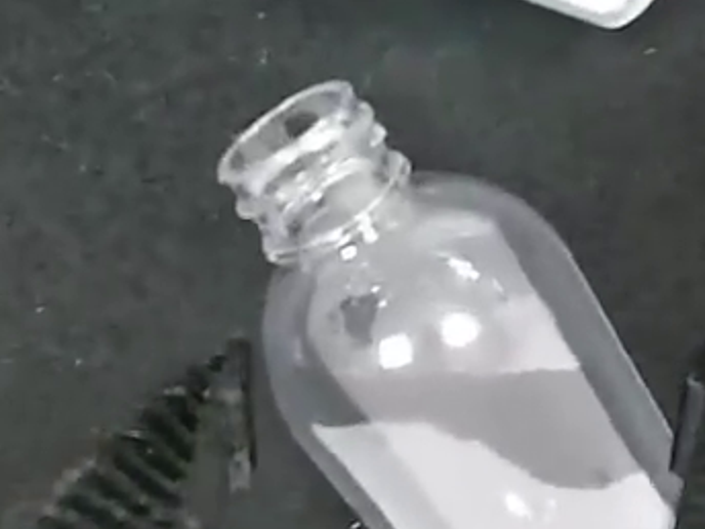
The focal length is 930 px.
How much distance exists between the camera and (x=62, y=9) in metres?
0.118

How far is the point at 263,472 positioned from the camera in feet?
0.504

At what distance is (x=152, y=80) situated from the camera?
0.404 feet

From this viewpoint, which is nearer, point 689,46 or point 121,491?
point 121,491

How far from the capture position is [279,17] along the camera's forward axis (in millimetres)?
121

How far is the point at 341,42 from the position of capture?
12.4 cm

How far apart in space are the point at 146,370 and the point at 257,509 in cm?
3.3

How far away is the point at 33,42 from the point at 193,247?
35 millimetres

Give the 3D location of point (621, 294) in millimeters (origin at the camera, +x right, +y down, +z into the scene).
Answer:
(42, 5, 146)

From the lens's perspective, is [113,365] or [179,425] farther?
[113,365]

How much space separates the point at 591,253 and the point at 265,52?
5.8 cm

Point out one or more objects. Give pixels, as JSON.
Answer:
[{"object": "open-neck bottle", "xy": [488, 443]}]

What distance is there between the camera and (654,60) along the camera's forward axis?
0.426 feet

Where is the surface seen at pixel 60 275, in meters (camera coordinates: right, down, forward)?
(-0.042, 0.002, 0.134)

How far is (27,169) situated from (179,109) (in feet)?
0.073

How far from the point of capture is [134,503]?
3.97 inches

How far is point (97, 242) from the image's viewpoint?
0.133 metres
